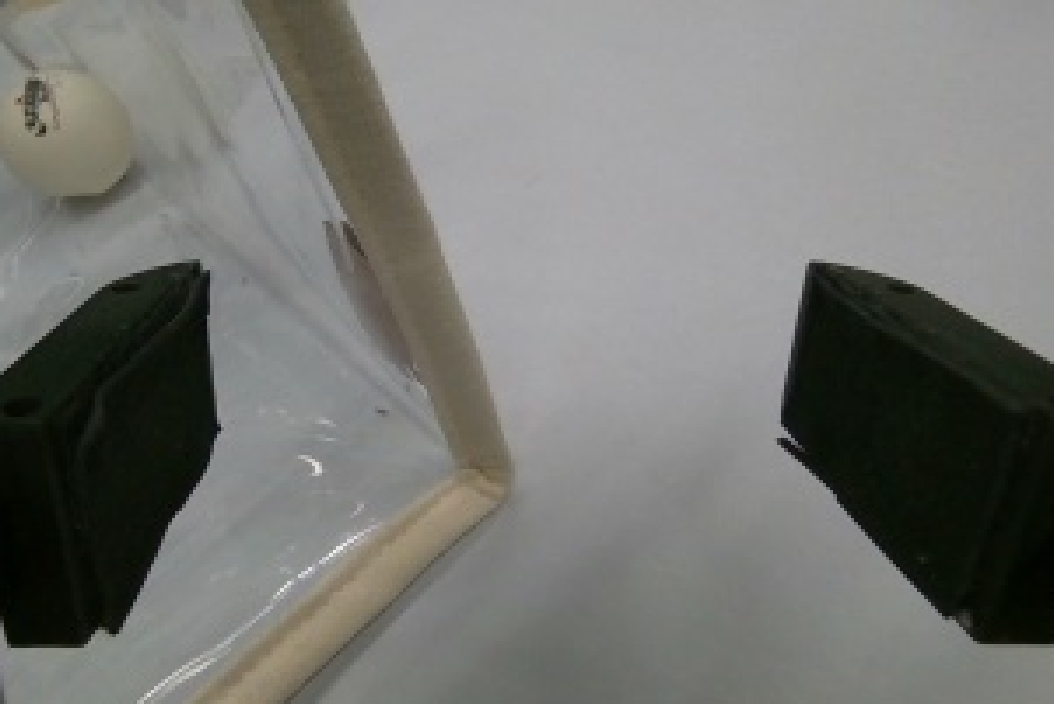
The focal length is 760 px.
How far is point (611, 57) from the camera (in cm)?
26.1
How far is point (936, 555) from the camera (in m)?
0.075
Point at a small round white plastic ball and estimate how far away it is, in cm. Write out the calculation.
Pixel: (64, 131)
Endpoints: (63, 71), (63, 194)
Apparent span = 194 - 71 = 123 px
Physical span ≈ 3.6 cm
Distance from the camera = focal length · physical span / apparent span = 760 · 3.6 / 123 = 22.2 cm
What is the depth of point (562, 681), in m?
0.125
